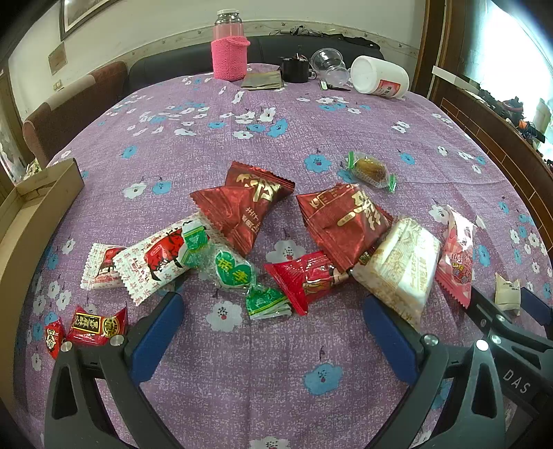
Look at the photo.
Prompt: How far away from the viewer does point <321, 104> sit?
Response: 28.1 cm, roughly.

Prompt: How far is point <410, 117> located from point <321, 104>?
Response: Best guess: 17.1 cm.

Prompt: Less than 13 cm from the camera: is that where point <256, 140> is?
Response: No

